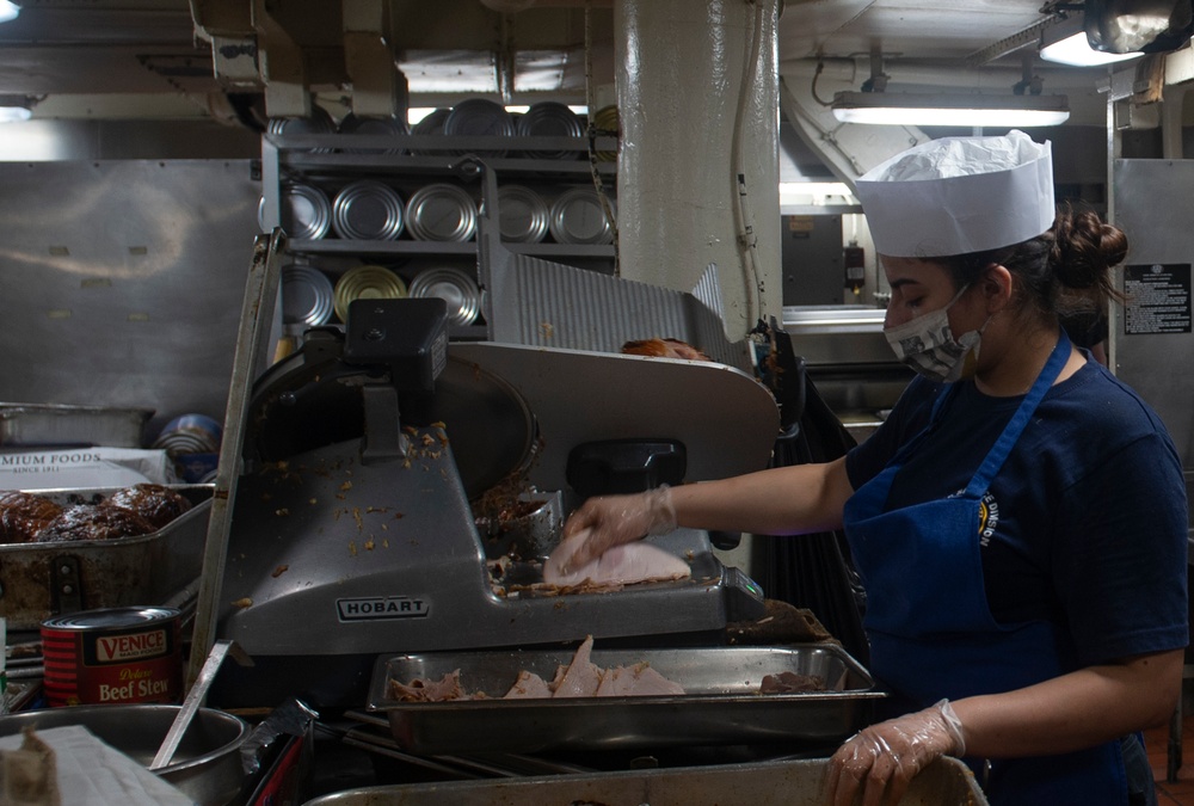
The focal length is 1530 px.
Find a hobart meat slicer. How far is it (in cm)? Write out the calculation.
Location: (447, 471)
Edges: (227, 552), (776, 428)
Apparent span = √((776 - 227)² + (552 - 428)²) = 563 px
Physical span ≈ 66.3 cm
Depth = focal length · physical span / apparent span = 1530 · 66.3 / 563 = 180.2 cm
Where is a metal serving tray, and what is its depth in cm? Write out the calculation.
Location: (629, 715)
Edges: (371, 708), (884, 694)
Apparent span = √((884 - 371)² + (708 - 694)²) = 513 px
Physical span ≈ 51.3 cm
Depth = focal length · physical span / apparent span = 1530 · 51.3 / 513 = 153.0 cm
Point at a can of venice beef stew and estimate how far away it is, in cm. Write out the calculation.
Location: (112, 657)
Edges: (44, 660), (182, 652)
Apparent span = √((182 - 44)² + (660 - 652)²) = 138 px
Physical span ≈ 14.7 cm
Depth = focal length · physical span / apparent span = 1530 · 14.7 / 138 = 163.0 cm
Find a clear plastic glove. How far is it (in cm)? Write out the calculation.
Location: (613, 525)
Edges: (548, 558), (670, 499)
Apparent span = √((670 - 548)² + (558 - 499)²) = 136 px
Physical span ≈ 16.8 cm
Depth = focal length · physical span / apparent span = 1530 · 16.8 / 136 = 189.0 cm
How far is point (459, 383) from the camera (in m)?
1.89
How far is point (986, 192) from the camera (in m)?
1.70
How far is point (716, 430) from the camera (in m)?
2.03
